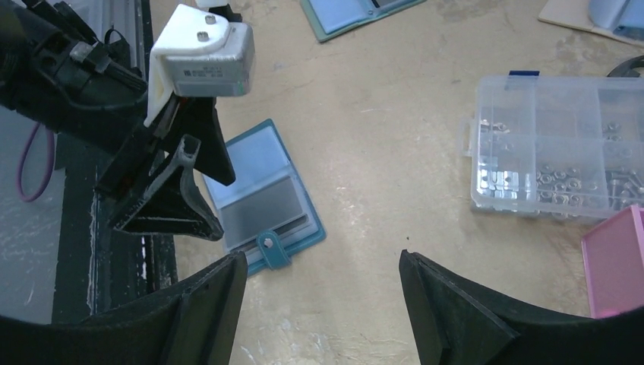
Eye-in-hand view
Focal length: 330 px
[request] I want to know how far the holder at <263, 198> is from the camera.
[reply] 14.0 in
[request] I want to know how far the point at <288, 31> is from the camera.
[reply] 19.0 in
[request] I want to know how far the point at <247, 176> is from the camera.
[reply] 14.8 in
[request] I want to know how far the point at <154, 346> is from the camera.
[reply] 2.7 in
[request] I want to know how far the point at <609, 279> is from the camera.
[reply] 9.6 in
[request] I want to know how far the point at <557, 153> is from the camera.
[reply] 11.2 in
